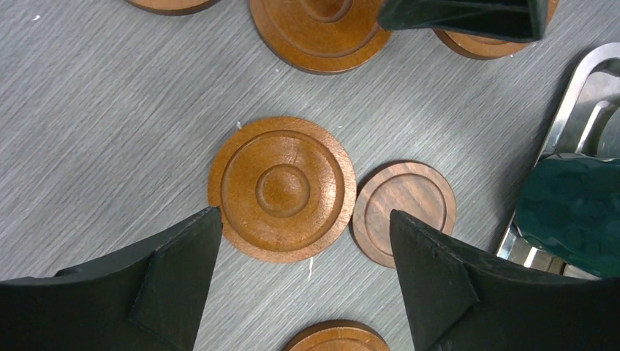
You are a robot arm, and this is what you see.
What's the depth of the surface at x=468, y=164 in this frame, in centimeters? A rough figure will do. Around 26 cm
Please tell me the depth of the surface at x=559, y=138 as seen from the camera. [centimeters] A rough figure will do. Around 26 cm
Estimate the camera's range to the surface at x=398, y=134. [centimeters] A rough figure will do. Around 25 cm
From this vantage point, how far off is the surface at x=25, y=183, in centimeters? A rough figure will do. Around 22 cm
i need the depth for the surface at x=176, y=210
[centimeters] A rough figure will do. Around 23 cm
